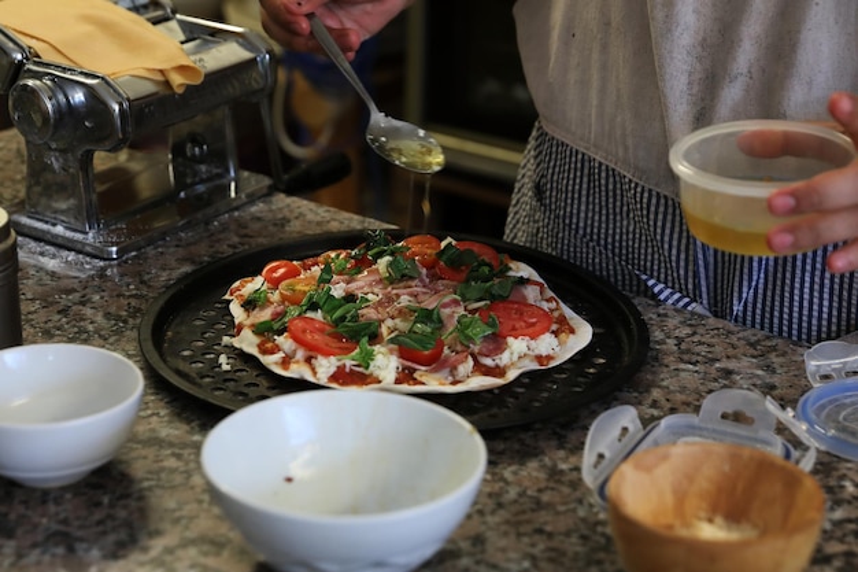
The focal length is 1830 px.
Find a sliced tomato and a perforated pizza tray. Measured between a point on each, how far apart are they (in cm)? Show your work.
Sliced tomato: at (518, 318), depth ≈ 118.2 cm
Perforated pizza tray: at (510, 405), depth ≈ 111.2 cm
Gap in the image plane ≈ 5.2 cm
Depth gap = 118.2 − 111.2 = 7.0 cm
Straight-line distance = √(gap in the image plane² + depth gap²) = √(5.2² + 7.0²) = 8.7 cm
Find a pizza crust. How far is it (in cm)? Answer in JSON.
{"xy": [429, 379], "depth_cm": 112.6}
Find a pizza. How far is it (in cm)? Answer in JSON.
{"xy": [403, 316], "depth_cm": 118.5}
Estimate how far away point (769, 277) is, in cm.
126.3
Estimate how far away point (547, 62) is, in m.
1.360
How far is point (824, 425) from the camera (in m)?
1.090
